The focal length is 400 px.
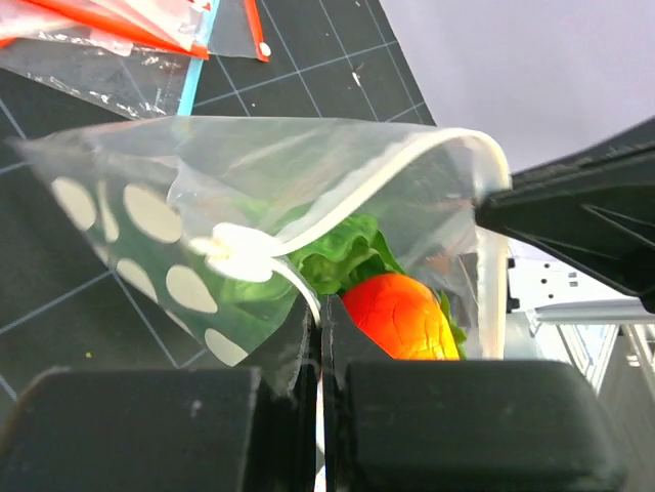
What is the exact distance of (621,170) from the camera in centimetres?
14.0

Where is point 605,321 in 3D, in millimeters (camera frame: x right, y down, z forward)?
(479, 127, 688)

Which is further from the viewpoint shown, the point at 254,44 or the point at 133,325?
the point at 254,44

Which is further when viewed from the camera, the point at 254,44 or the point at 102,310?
the point at 254,44

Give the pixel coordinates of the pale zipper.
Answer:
(358, 196)

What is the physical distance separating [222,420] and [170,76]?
0.44m

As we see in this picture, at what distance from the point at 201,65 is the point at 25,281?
0.27m

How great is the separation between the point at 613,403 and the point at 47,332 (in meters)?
1.21

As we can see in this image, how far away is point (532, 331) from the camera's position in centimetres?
78.6

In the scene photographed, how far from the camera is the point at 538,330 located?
0.80 metres

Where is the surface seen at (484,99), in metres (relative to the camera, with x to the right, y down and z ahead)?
(0.262, -0.249, 0.671)

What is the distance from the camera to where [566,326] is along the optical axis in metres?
0.88

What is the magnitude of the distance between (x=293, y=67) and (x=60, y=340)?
1.312 ft

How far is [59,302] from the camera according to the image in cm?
32.0

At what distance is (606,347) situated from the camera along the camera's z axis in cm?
100.7

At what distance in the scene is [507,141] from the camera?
0.68m

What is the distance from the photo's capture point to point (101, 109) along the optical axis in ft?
1.19

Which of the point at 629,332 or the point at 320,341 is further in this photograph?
the point at 629,332
